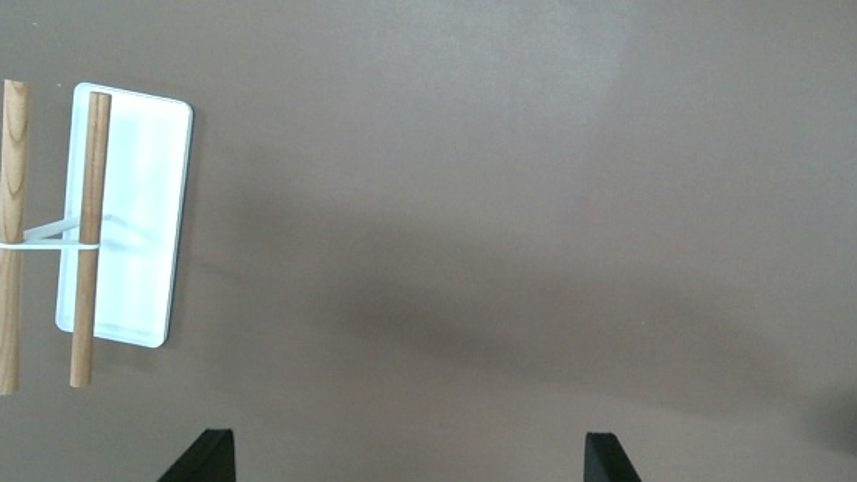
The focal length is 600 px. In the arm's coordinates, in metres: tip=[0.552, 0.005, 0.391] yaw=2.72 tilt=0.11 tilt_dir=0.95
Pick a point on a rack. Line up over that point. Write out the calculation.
Rack: pixel (95, 231)
Going straight down, the gripper lands at: (448, 204)
Offset right in the picture: about -0.265 m
Offset up in the picture: about 0.001 m
Picture right, in the arm's axes = (cos(yaw), sin(yaw)) = (cos(2.72), sin(2.72)) = (-0.912, 0.409)
Picture up, in the arm's axes = (-sin(yaw), cos(yaw)) = (-0.409, -0.912)
Move = offset right * picture right + offset up * picture up = -0.265 * (-0.912, 0.409) + 0.001 * (-0.409, -0.912) = (0.241, -0.109) m
Target = tip + move = (0.552, 0.005) + (0.241, -0.109) = (0.793, -0.104) m
Distance to move = sqrt(0.241^2 + (-0.109)^2) = 0.265 m
Lined up before the move (within 0.02 m)? 0.265 >= 0.02, so no
